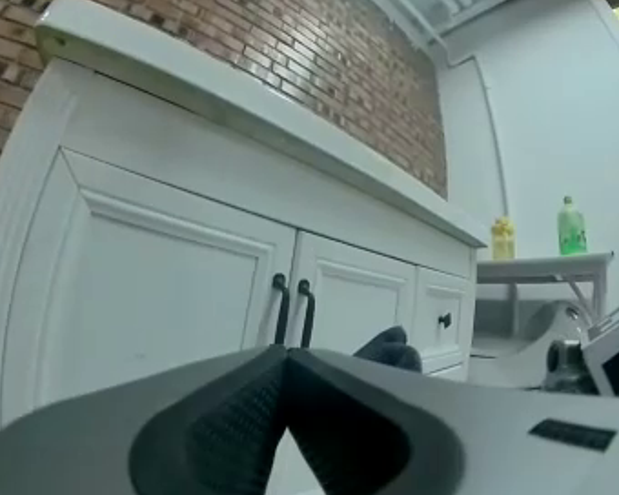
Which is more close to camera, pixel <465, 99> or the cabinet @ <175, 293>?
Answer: The cabinet @ <175, 293>
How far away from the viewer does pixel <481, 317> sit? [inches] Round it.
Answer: 50in
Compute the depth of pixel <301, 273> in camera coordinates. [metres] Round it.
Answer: 0.36m
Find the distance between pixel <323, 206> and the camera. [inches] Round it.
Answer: 15in
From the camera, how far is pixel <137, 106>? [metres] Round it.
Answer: 0.23m
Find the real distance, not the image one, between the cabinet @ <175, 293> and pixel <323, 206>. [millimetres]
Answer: 231mm
